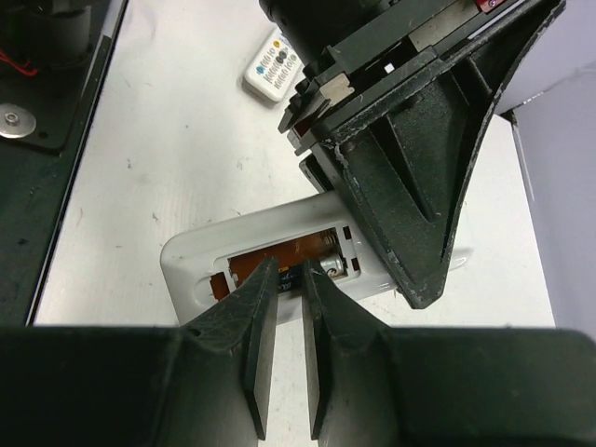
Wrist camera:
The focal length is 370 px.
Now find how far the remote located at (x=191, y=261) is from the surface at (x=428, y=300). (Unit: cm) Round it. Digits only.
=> 9
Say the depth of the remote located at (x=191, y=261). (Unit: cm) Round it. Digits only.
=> 14
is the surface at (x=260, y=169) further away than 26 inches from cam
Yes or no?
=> no
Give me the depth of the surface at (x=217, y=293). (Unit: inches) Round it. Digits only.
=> 6
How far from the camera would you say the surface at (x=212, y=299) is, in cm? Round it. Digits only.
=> 14
